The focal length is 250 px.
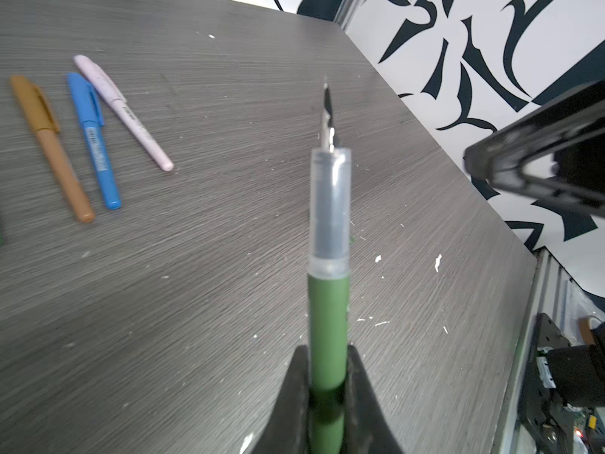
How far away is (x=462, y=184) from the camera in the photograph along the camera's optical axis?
523 millimetres

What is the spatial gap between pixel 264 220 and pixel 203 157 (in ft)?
0.299

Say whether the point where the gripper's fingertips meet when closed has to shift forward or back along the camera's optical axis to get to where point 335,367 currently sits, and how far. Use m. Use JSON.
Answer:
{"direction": "back", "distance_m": 0.028}

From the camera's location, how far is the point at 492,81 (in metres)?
0.510

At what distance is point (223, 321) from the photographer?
0.213m

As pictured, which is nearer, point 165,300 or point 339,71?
point 165,300

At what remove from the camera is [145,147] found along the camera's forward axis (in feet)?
0.827

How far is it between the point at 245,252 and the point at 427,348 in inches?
8.92

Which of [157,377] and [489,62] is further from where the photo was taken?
[489,62]

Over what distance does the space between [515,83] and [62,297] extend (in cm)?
74.5

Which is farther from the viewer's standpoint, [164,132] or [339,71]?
[339,71]

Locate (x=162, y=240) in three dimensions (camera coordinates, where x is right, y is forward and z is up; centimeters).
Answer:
(-11.7, 22.3, -1.0)

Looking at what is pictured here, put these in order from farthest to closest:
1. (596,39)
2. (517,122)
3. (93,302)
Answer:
(596,39), (93,302), (517,122)

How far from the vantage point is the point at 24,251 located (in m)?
0.184

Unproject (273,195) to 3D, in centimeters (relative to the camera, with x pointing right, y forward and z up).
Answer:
(-3.2, 29.5, 3.5)

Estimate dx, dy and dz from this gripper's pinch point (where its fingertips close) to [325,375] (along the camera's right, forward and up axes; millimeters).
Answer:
(-1, -27, 10)

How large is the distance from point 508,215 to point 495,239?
0.537ft

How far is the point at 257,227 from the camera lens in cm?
26.6

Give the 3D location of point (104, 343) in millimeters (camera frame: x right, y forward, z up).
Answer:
(-129, 179, -71)

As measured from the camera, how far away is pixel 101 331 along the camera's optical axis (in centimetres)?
18.1

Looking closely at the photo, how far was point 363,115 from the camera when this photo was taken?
0.481 m

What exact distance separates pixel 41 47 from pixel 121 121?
0.102m

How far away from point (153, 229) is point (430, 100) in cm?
66.6

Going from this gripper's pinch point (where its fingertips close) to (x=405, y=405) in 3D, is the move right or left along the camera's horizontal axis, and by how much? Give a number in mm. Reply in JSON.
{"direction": "right", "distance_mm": 93}

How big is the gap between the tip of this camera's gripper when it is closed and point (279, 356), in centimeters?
13.5

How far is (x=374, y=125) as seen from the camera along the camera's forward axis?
18.86 inches

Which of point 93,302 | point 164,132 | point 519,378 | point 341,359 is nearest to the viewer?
point 341,359
